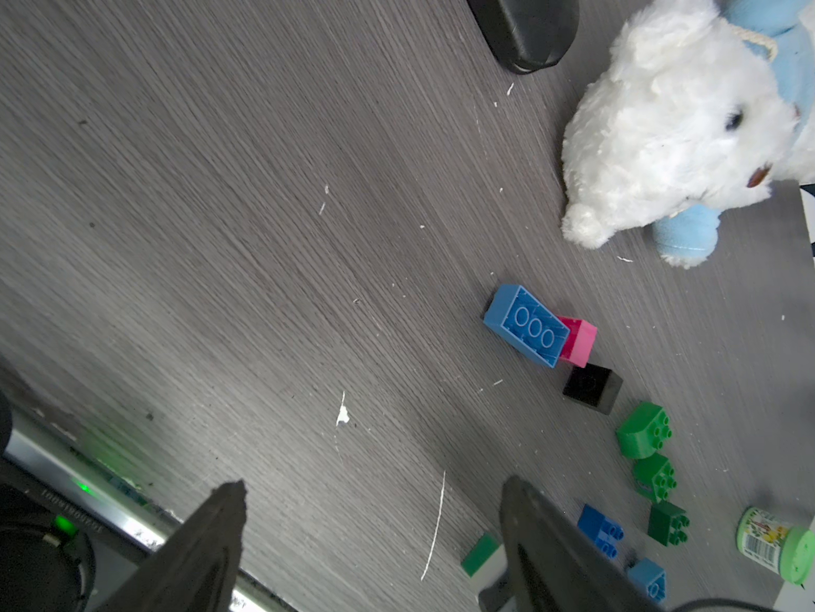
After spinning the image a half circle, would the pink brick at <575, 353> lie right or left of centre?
left
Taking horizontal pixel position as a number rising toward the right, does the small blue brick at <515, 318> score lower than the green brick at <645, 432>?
yes
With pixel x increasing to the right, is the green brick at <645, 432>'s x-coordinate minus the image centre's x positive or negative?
positive
